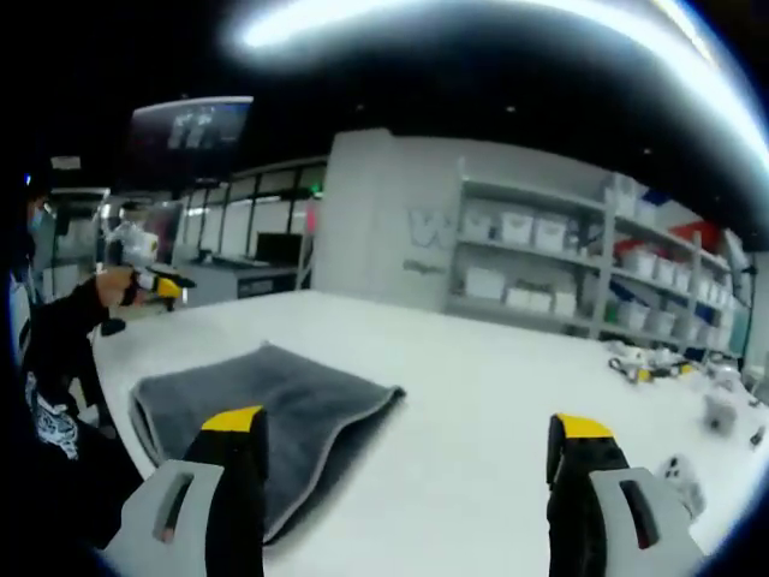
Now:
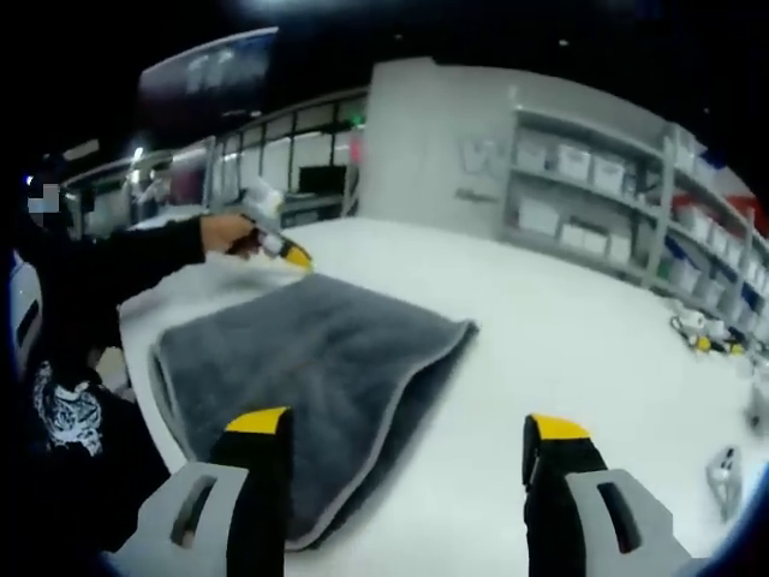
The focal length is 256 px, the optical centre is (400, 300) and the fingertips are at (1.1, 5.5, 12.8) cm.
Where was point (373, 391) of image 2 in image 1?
[313, 439]
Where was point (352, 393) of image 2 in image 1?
[298, 440]
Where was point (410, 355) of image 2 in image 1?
[343, 412]
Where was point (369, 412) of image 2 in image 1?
[310, 454]
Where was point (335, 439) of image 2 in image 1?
[284, 470]
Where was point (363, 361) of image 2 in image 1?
[307, 416]
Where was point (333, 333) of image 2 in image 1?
[284, 395]
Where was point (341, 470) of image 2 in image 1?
[288, 493]
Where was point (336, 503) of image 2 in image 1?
[285, 515]
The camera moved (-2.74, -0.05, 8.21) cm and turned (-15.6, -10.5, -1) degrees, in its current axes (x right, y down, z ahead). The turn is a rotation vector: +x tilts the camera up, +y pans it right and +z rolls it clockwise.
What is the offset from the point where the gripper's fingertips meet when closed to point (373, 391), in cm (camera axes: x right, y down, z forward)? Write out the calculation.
Match in image 1: (313, 439)
Lens distortion: too large to triangulate
Estimated depth ≈ 22.7 cm
Right of the camera ≈ -2.6 cm
Down from the camera ≈ 8.5 cm
From the fingertips = (right, down, depth) - fingertips = (-2.6, 8.5, 22.7) - (1.1, 5.5, 12.8) = (-3.7, 3.0, 9.9) cm
Between the fingers? no
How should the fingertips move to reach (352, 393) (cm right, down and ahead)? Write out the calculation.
Match in image 1: (298, 440)
Lens distortion: too large to triangulate
Estimated depth ≈ 22.6 cm
Right of the camera ≈ -4.5 cm
Down from the camera ≈ 8.8 cm
From the fingertips = (right, down, depth) - fingertips = (-4.5, 8.8, 22.6) - (1.1, 5.5, 12.8) = (-5.6, 3.3, 9.8) cm
Between the fingers? no
